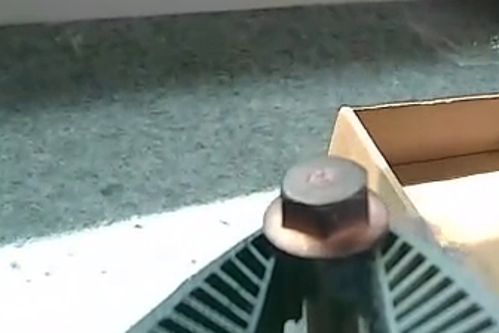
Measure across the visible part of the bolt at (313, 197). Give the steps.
Actual span ≈ 1.5 cm
Opposite edges: (281, 200), (367, 194)
Apparent span = √((367 − 281)² + (200 − 194)²) = 86 px
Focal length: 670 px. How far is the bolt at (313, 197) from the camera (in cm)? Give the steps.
Distance = focal length × actual span / apparent span = 670 × 1.5 / 86 = 11.7 cm
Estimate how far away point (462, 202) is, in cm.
40.1
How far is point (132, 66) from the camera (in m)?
0.446
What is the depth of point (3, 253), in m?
0.308
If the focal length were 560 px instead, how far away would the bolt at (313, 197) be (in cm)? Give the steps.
Distance = focal length × actual span / apparent span = 560 × 1.5 / 86 = 9.8 cm
